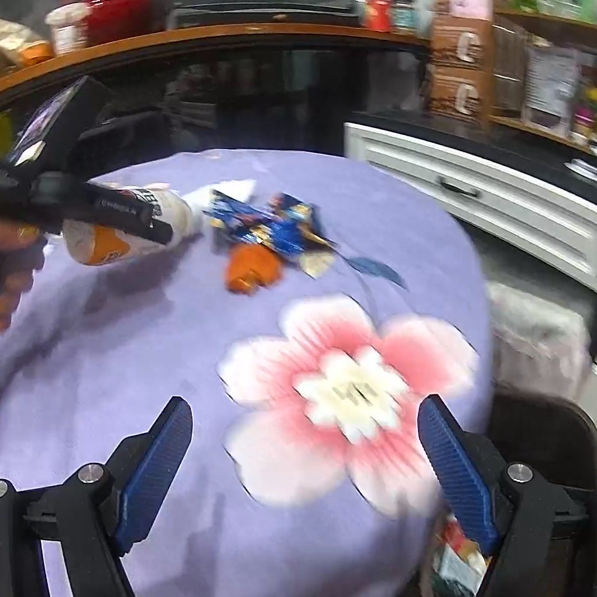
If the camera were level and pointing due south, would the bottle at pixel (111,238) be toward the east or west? East.
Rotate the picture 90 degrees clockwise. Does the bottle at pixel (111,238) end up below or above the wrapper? Above.
